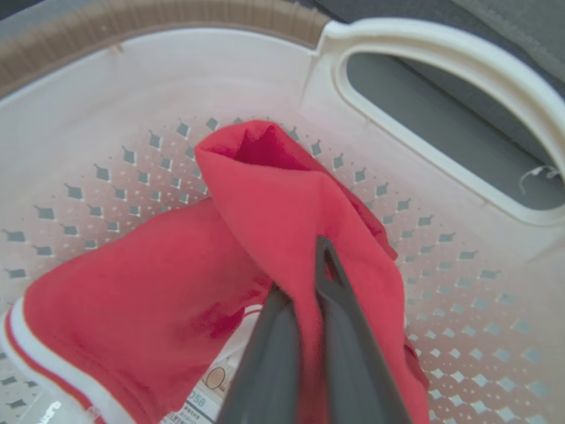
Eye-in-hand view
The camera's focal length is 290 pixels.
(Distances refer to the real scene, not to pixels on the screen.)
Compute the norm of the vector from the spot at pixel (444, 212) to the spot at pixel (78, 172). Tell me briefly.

Around 14.8 cm, point to point.

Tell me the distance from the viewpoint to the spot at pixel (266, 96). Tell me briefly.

11.2 cm or so.

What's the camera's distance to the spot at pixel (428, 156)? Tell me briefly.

9.0 cm, roughly.

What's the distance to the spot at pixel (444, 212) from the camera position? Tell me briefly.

Its depth is about 9.9 cm.

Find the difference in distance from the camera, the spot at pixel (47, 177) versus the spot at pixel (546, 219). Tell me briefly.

4.2 cm, approximately.

